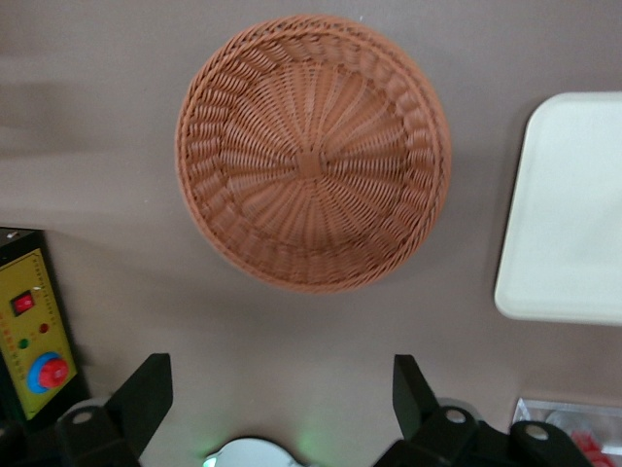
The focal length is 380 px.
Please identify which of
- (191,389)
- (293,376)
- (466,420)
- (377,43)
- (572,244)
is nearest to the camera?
(466,420)

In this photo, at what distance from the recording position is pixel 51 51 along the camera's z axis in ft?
1.45

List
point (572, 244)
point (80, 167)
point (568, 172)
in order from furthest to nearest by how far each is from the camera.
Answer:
point (80, 167) > point (572, 244) > point (568, 172)

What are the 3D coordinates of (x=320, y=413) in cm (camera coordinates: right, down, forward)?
(1.0, 28.2, 60.4)

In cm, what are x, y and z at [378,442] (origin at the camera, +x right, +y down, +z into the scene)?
(10.5, 33.1, 61.0)

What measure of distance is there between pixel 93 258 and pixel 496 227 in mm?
549

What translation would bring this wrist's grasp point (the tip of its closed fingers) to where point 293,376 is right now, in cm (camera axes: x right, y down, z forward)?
(-2.0, 16.0, 41.7)

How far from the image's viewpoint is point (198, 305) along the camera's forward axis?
554mm

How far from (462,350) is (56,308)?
602 millimetres

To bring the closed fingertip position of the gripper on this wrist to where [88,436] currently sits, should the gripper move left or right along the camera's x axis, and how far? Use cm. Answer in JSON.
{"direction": "left", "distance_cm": 4.5}

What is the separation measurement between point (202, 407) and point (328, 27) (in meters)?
0.60

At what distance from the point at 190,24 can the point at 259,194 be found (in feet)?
0.65

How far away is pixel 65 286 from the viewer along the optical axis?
1.886 ft

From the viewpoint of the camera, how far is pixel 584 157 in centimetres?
40.3

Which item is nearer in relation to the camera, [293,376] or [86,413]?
[86,413]

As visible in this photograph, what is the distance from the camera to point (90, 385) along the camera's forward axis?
65.4 cm

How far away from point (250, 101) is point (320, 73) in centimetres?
8.3

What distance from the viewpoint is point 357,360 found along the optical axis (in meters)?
0.55

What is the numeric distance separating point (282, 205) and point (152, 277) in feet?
0.77

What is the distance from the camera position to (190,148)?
0.41 meters

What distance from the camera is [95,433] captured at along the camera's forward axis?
0.317 ft

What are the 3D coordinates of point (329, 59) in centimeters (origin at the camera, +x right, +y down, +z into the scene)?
(1.7, -18.4, 38.6)

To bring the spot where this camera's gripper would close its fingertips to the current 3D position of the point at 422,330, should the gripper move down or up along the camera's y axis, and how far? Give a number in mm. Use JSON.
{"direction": "down", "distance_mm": 73}

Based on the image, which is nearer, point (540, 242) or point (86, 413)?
point (86, 413)

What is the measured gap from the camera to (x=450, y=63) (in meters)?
0.39

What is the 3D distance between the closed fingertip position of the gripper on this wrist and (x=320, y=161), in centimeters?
30.0
